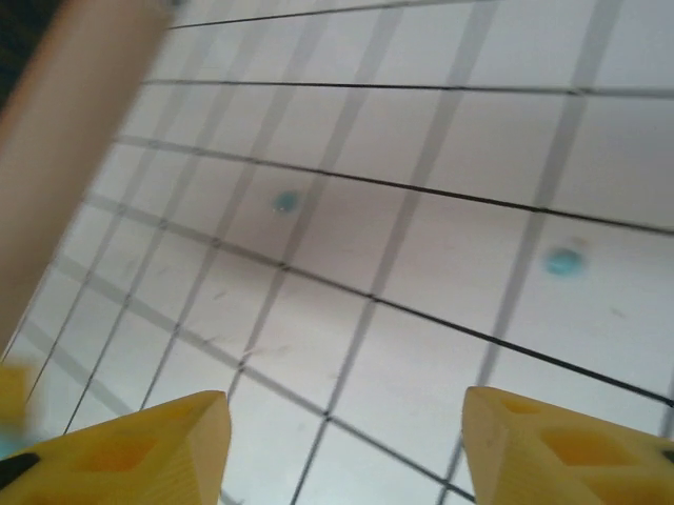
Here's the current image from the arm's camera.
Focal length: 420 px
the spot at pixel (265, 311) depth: 0.387 meters
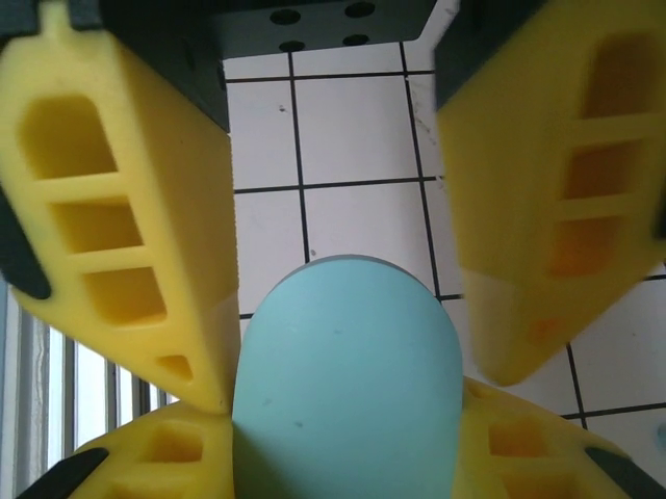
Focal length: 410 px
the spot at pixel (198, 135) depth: 0.073 meters
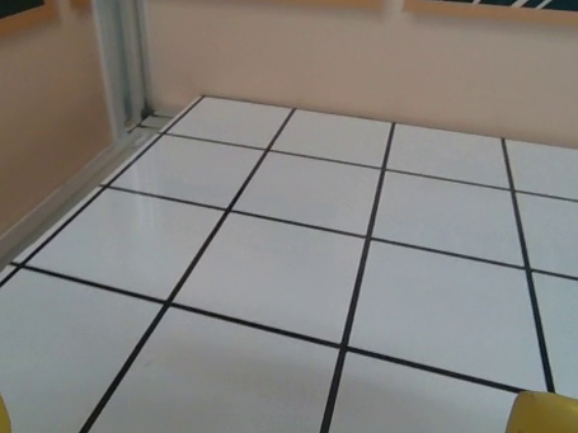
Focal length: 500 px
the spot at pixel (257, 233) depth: 0.339 meters
